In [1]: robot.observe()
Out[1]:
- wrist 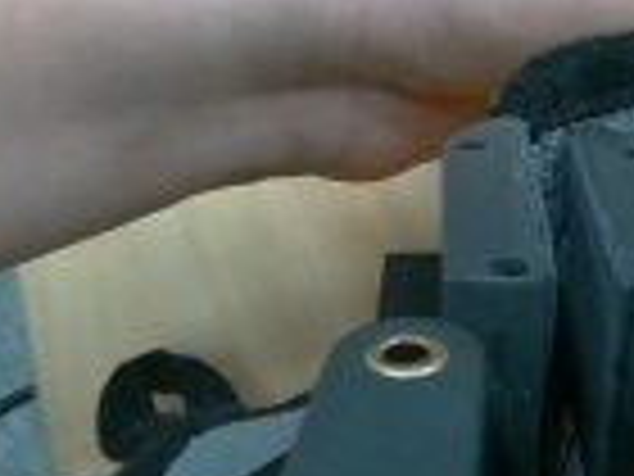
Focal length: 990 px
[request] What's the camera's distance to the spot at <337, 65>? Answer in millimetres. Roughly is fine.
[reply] about 154 millimeters
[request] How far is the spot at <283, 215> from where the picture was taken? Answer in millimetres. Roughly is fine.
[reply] about 258 millimeters
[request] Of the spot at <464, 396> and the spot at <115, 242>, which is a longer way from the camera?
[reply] the spot at <115, 242>
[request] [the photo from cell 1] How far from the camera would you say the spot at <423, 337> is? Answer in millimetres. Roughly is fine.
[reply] about 74 millimeters
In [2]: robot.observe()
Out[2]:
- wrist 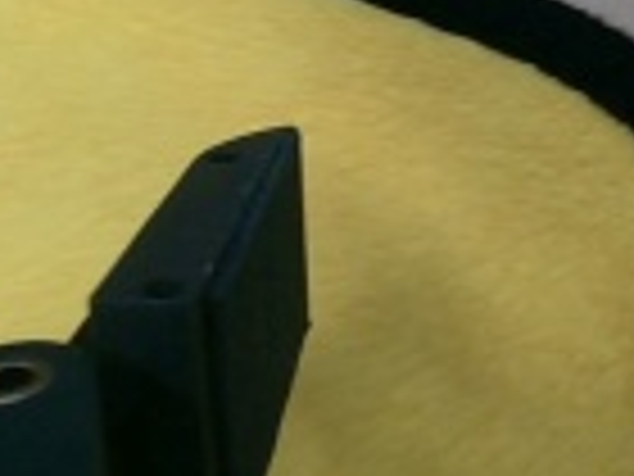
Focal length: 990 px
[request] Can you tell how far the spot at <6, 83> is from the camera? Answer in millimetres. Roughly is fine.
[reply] about 151 millimeters
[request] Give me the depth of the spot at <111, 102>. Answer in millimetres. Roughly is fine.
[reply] about 146 millimeters
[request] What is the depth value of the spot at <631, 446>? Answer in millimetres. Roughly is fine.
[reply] about 111 millimeters
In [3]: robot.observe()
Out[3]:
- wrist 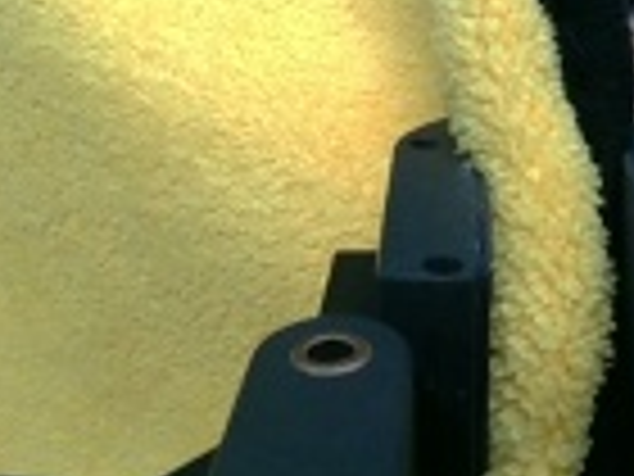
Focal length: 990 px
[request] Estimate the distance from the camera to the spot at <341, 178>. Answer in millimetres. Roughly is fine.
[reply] about 115 millimeters
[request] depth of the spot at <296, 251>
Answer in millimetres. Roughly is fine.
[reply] about 116 millimeters
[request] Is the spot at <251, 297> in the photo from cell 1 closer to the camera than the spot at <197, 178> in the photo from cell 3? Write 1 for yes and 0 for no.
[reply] 0
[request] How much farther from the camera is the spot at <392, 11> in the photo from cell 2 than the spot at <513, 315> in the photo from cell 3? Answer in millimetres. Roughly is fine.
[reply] 58 millimeters
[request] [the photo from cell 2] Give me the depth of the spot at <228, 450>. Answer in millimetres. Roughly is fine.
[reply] about 74 millimeters
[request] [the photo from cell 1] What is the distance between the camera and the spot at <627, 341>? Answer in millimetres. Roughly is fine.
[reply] about 74 millimeters
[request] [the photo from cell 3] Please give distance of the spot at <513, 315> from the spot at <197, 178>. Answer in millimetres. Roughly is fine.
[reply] about 63 millimeters
